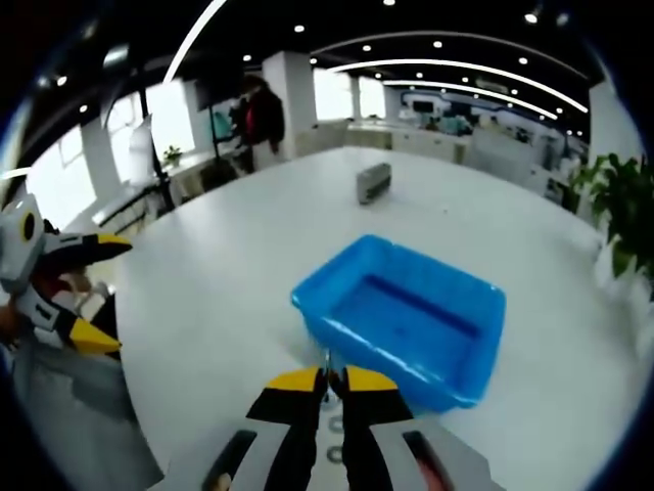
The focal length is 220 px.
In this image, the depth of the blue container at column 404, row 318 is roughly 211 mm.
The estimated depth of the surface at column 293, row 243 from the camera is 338 mm.
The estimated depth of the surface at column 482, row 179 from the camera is 612 mm.
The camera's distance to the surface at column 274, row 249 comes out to 330 mm.
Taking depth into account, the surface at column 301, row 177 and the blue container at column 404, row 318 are 551 mm apart.
